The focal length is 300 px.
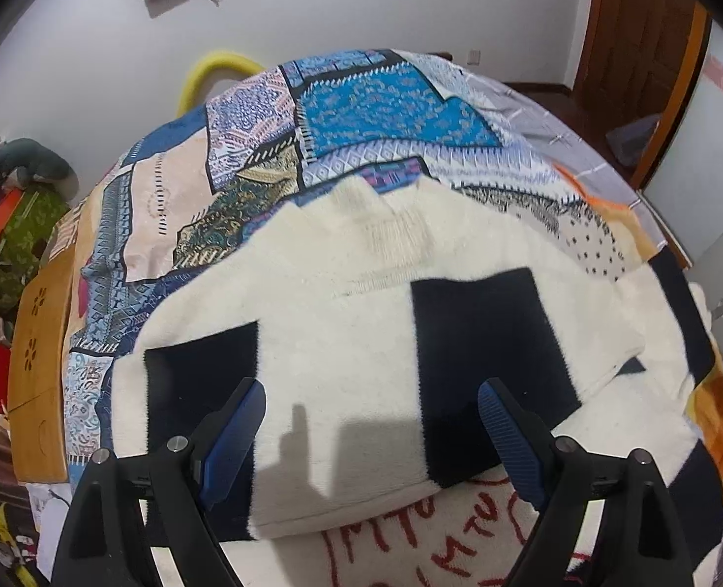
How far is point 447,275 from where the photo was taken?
0.19m

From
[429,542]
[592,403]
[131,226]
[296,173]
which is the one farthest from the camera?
[131,226]

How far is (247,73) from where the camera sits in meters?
0.95

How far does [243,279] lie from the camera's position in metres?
0.21

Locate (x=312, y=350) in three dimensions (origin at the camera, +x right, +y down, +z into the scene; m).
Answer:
(-0.029, 0.033, 0.172)

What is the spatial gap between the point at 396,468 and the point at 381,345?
0.07 meters

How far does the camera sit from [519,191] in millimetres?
268

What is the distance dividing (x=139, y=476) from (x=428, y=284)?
17.2 centimetres

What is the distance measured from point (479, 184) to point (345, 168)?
5.29 inches

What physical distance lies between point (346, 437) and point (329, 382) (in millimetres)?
32

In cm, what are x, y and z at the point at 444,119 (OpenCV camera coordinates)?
(11.9, -25.6, 38.0)

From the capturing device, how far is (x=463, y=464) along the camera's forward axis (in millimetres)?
129

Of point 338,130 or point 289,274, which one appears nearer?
point 289,274

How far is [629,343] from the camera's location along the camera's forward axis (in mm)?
154

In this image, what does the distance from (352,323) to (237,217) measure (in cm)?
22.1

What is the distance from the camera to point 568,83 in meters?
1.36

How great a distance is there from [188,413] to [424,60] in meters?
0.70

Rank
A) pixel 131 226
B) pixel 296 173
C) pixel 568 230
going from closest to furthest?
pixel 568 230
pixel 296 173
pixel 131 226

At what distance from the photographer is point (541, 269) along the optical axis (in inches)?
8.04

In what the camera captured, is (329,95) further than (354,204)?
Yes

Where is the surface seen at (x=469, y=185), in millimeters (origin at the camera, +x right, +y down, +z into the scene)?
(99, -101, 255)

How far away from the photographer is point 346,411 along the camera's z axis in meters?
0.15

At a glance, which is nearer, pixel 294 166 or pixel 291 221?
pixel 291 221
